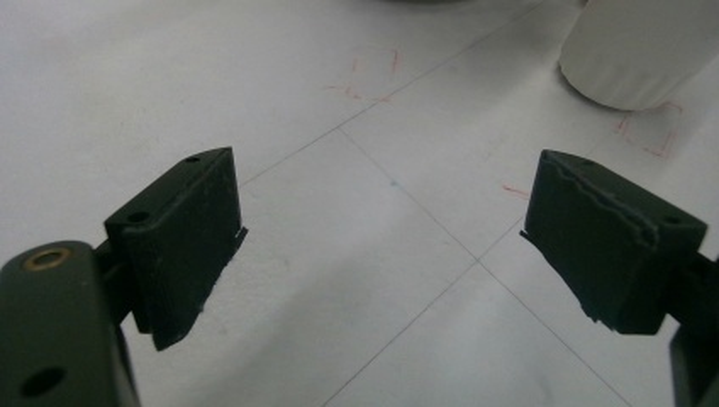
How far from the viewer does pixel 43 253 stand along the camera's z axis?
2.62 inches

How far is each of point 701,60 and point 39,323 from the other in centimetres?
24.4

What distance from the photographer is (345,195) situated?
16.6 cm

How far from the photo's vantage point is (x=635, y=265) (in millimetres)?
66

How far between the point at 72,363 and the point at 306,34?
214 mm

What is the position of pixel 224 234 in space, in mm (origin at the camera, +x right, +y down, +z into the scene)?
(-34, 8, 92)

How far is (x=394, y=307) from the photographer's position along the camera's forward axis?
5.57 inches

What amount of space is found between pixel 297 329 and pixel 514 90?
0.171 metres

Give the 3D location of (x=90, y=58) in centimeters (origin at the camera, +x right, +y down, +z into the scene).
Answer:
(-14.9, -8.1, 20.2)

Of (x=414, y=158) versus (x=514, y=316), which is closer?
(x=514, y=316)

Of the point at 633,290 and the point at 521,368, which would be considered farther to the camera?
the point at 521,368

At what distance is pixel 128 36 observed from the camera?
213mm

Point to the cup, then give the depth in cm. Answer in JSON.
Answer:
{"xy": [643, 51], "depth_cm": 16.7}

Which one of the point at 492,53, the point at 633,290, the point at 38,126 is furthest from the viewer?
the point at 492,53

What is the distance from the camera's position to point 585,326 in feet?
0.463

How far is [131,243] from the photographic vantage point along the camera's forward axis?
65 mm

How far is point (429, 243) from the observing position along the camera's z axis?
15.6 centimetres

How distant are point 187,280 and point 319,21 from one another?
202 mm
